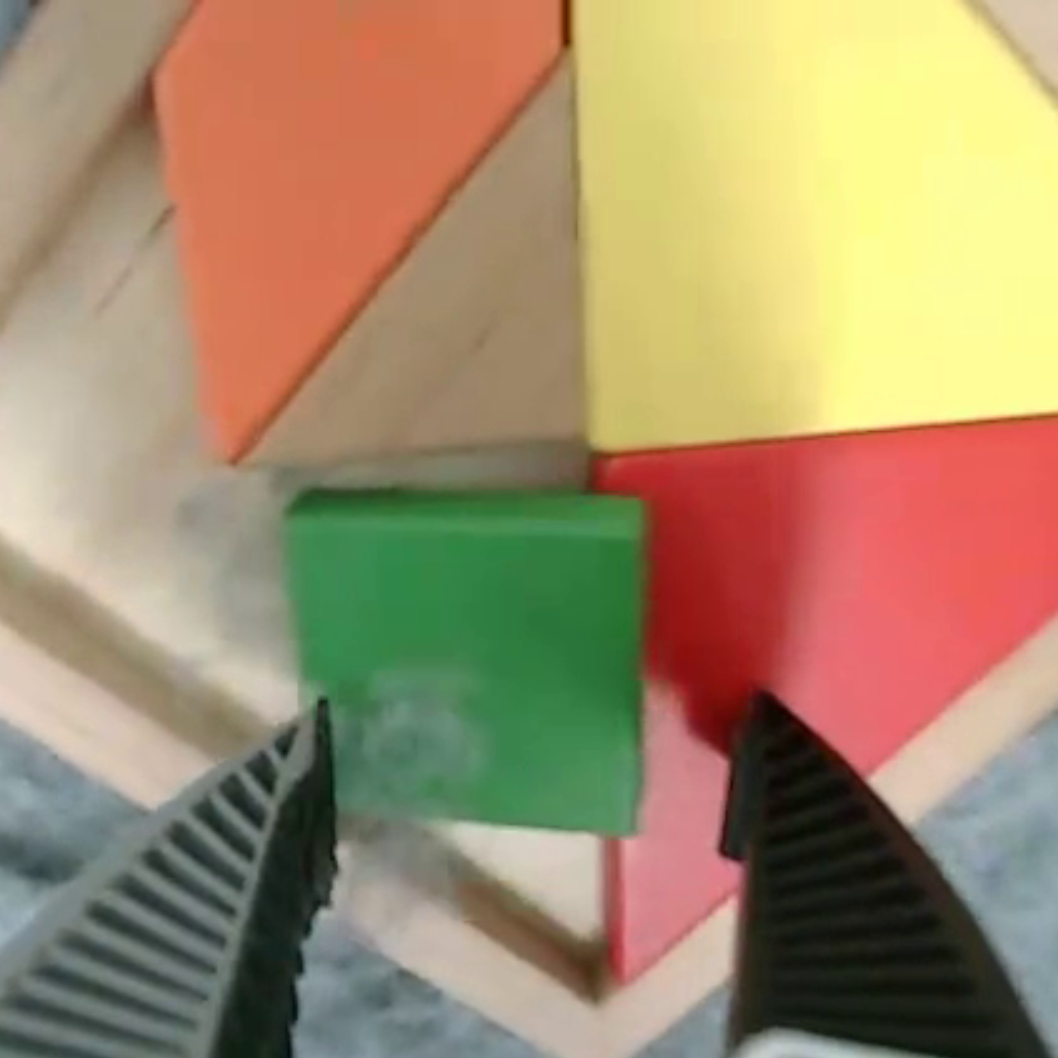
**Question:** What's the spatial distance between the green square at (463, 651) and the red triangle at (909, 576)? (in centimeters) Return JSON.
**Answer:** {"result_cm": 4.8}

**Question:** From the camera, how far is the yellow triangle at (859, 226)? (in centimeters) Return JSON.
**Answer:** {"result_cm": 10.7}

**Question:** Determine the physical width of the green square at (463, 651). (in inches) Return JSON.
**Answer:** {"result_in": 1.4}

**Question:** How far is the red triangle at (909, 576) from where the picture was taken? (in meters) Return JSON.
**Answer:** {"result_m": 0.121}

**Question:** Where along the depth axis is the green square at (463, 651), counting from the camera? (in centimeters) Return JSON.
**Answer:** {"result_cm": 11.7}

